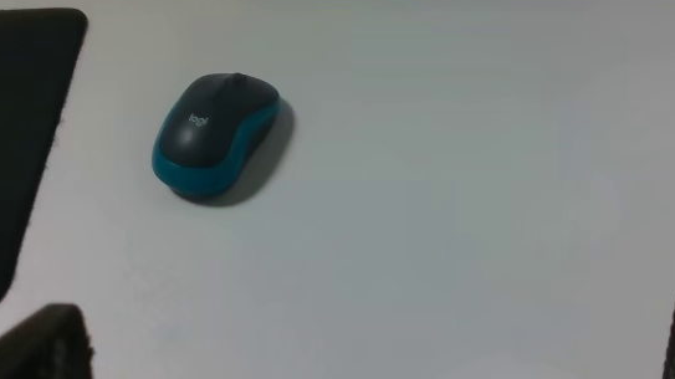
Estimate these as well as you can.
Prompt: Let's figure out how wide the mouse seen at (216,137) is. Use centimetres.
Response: Maybe 5.6 centimetres.

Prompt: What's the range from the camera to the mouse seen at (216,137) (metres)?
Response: Maybe 0.443 metres.

